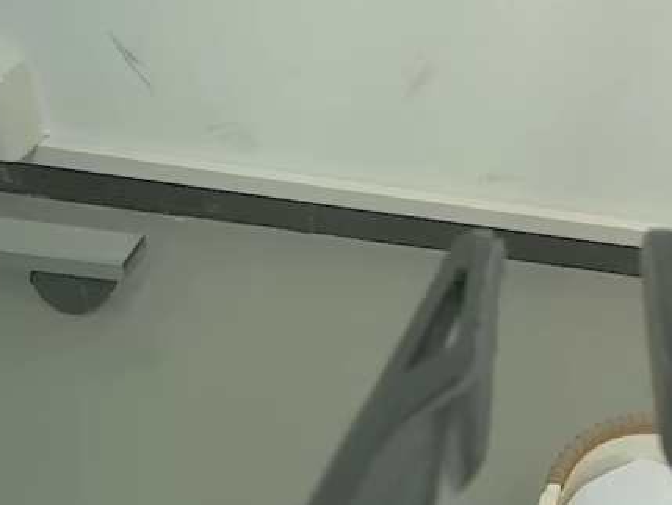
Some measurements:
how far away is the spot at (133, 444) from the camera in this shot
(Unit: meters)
Around 0.666 m.
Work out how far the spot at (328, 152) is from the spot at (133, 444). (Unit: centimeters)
Around 30.6 cm, point to point.
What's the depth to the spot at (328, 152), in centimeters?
Maybe 77.8 cm.
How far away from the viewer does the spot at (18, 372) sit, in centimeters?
Roughly 72.9 cm from the viewpoint.
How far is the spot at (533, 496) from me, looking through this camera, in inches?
That's 23.4 in.
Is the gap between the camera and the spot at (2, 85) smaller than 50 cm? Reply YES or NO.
NO
